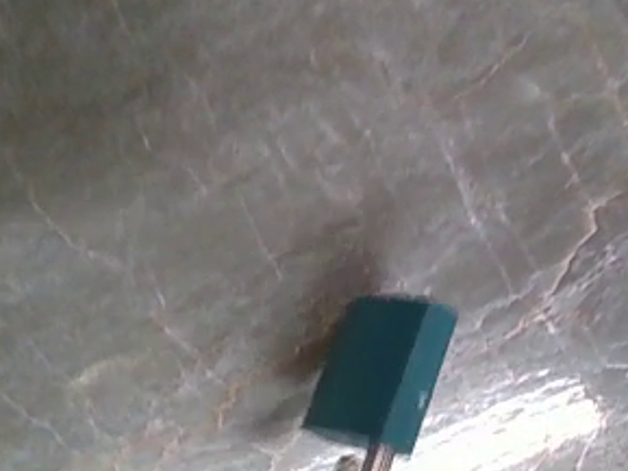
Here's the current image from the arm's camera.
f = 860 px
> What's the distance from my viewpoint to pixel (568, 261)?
16.5 centimeters
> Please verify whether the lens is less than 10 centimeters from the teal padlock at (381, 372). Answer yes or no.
No
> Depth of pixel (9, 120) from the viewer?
13.5 centimeters
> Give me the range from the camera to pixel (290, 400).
15.6 centimeters
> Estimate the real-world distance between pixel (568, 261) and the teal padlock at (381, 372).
5.0 centimeters
